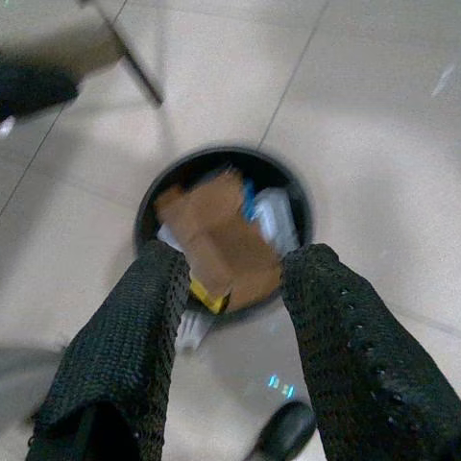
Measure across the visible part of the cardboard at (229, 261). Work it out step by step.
True size ≈ 18.6 cm
Edges: (195, 187), (249, 304)
Apparent size = √((249 − 195)² + (304 − 187)²) = 129 px
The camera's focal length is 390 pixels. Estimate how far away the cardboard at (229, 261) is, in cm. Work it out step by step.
Distance = focal length × true size ÷ apparent size = 390 × 18.6 ÷ 129 = 56.2 cm
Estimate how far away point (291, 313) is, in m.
0.098
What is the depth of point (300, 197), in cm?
54.0
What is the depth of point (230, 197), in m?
0.548
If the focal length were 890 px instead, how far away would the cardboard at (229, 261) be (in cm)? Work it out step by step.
Distance = focal length × true size ÷ apparent size = 890 × 18.6 ÷ 129 = 128.3 cm
